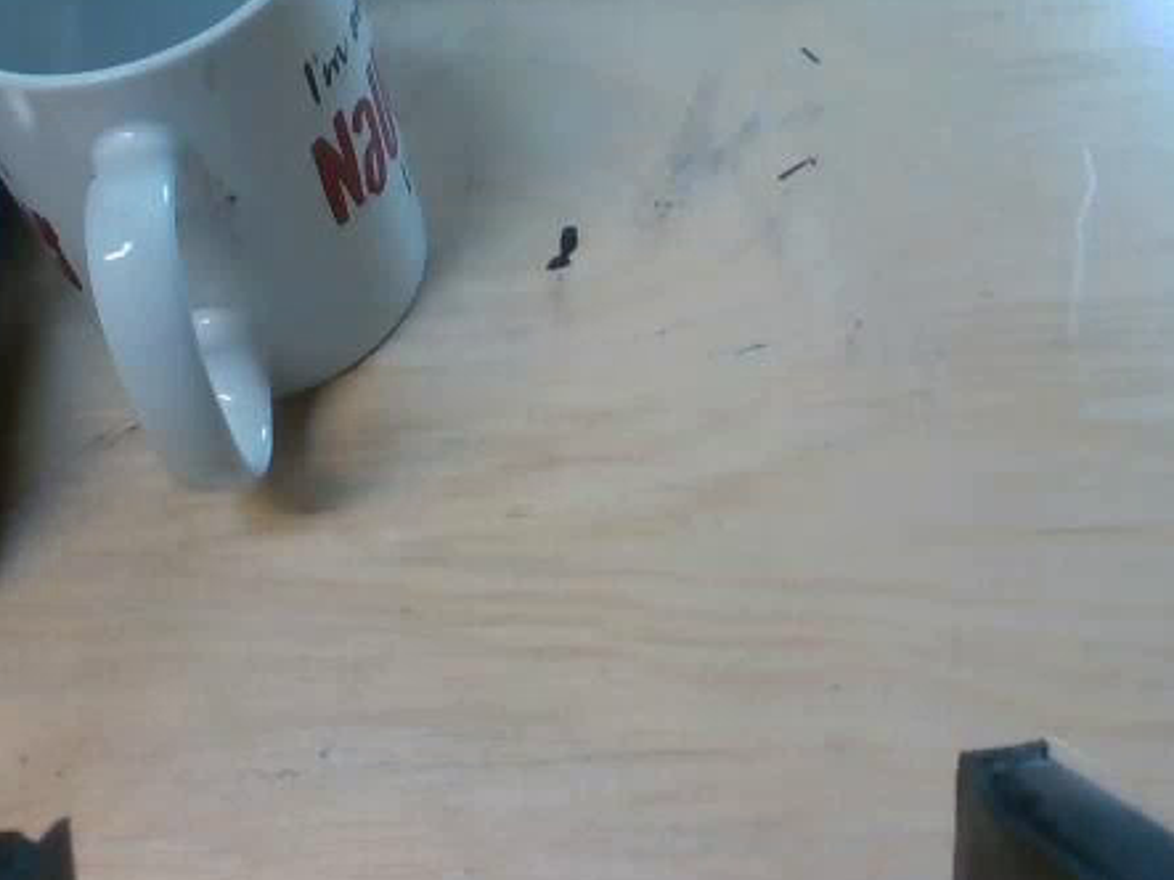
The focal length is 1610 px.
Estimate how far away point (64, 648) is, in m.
0.335
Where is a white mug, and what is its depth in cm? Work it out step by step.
Location: (189, 133)
Edges: (40, 222), (369, 29)
Span in the image = sqrt((369 - 40)^2 + (222 - 29)^2) = 381 px
Real span: about 7.5 cm
Depth = focal length * real span / span in the image = 1610 * 7.5 / 381 = 31.7 cm
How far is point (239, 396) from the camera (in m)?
0.319
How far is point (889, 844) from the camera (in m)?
0.280
